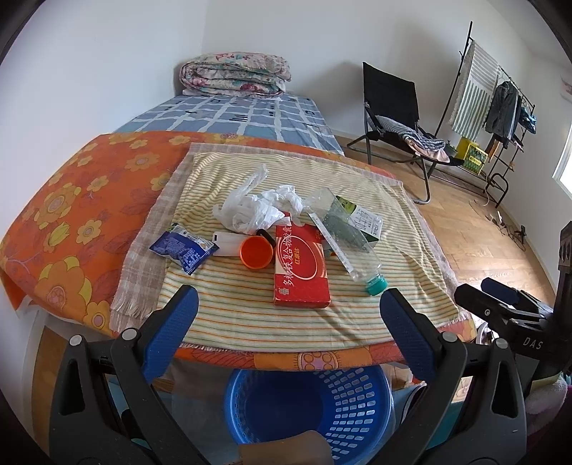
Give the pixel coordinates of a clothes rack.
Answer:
(471, 32)

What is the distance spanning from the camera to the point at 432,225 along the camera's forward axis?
1119 mm

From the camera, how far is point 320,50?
4.536 feet

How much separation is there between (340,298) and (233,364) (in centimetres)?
17.8

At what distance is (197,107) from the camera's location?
959 millimetres

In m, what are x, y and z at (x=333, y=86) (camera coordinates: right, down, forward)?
(0.401, -1.205, 1.596)

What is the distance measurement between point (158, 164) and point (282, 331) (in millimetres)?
490

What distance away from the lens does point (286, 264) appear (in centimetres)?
29.7

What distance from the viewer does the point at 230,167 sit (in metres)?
0.49

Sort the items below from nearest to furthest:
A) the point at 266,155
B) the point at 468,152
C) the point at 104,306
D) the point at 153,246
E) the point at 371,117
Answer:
the point at 104,306, the point at 153,246, the point at 266,155, the point at 371,117, the point at 468,152

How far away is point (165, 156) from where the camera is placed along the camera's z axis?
20.16 inches

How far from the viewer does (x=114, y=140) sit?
1.841 feet

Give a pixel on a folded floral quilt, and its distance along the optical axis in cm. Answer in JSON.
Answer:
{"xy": [236, 75], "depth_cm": 116.1}

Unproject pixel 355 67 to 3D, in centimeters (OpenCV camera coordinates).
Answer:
(58.9, -135.8, 146.5)

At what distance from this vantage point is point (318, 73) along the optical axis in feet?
5.01

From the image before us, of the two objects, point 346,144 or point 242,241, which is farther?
point 346,144

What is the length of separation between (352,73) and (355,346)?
78.22 inches

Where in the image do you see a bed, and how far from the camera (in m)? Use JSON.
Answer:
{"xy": [243, 116], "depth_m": 0.920}

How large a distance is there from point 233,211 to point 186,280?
0.12 meters

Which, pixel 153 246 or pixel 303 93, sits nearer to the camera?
pixel 153 246
